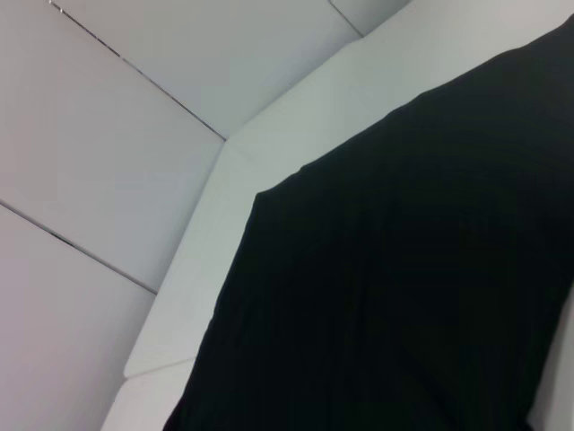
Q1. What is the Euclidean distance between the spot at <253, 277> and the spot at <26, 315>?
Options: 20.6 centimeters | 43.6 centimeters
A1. 43.6 centimeters

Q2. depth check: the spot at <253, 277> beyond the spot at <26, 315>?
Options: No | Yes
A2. No

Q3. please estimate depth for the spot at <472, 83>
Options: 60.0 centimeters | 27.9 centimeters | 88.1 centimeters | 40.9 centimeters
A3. 60.0 centimeters

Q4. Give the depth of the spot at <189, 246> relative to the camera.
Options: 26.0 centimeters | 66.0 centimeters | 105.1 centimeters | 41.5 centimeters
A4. 105.1 centimeters

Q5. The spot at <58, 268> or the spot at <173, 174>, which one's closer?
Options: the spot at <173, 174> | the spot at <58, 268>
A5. the spot at <58, 268>

